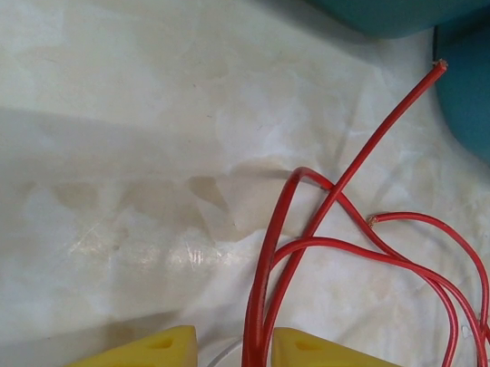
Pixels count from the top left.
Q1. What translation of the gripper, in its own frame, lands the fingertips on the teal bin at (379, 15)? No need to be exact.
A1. 52 millimetres right, 80 millimetres up, 77 millimetres forward

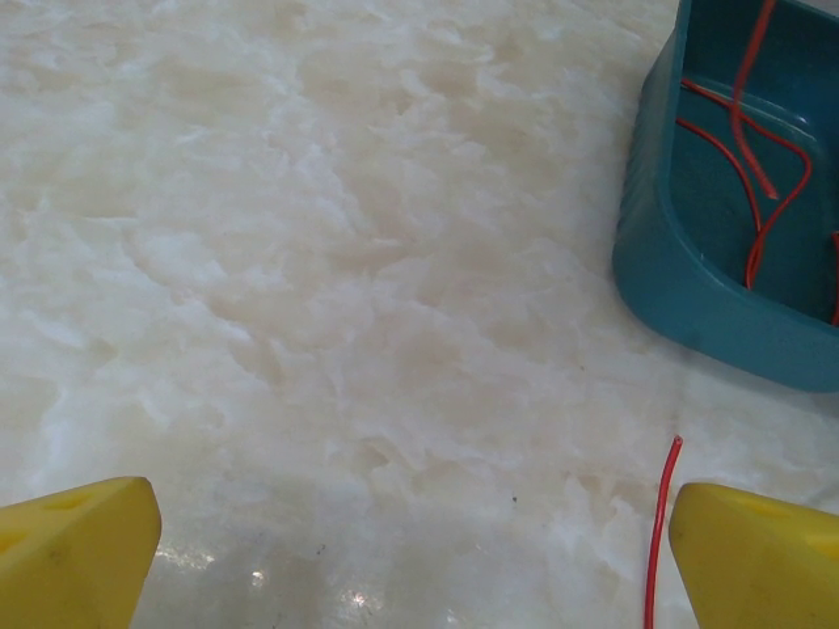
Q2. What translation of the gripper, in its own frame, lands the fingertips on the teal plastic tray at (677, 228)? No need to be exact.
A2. 108 millimetres right, 12 millimetres up, 138 millimetres forward

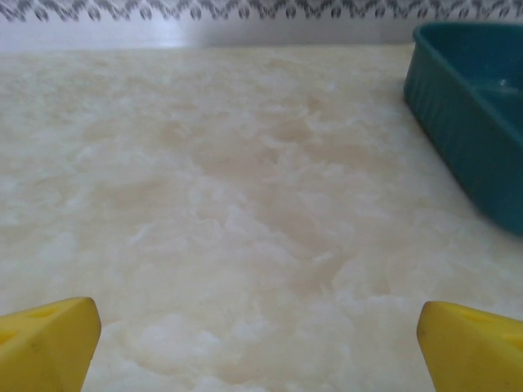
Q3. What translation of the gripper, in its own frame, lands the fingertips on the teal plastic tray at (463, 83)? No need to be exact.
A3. 145 millimetres right, 46 millimetres up, 169 millimetres forward

